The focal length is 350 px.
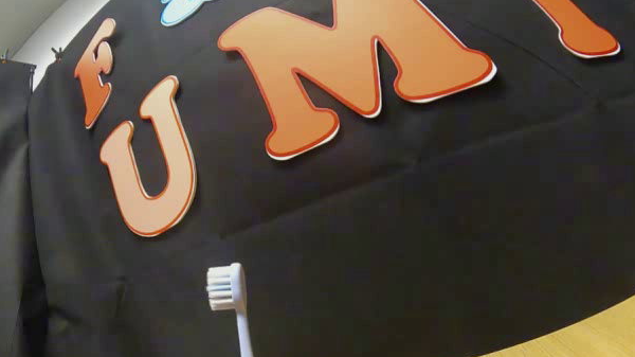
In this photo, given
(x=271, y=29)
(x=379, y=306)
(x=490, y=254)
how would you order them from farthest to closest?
(x=271, y=29), (x=379, y=306), (x=490, y=254)

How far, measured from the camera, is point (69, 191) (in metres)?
0.727

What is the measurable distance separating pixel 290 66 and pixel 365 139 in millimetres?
172

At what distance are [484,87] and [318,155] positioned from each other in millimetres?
256

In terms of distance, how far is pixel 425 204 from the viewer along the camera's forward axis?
1.358ft

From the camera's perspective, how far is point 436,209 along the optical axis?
408 mm

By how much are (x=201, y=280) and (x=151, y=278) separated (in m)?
0.134

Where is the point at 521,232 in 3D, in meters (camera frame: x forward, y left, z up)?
(0.363, -0.257, -0.056)

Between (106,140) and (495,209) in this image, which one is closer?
(495,209)

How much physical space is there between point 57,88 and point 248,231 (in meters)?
0.902

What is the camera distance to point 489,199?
382 millimetres

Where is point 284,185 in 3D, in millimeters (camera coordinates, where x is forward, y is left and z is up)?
(494, 48, -12)

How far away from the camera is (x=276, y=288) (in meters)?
0.485

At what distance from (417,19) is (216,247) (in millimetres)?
517

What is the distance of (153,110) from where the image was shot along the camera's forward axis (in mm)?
622

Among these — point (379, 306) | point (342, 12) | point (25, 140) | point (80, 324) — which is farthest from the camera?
point (25, 140)

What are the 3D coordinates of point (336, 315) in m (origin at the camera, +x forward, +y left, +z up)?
(0.442, -0.032, -0.213)

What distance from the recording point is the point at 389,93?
17.18 inches

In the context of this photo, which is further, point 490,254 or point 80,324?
point 80,324

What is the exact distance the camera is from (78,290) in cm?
64.8

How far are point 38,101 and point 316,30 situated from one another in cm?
100.1

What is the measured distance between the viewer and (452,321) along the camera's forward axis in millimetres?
380

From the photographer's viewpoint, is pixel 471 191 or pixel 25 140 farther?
pixel 25 140
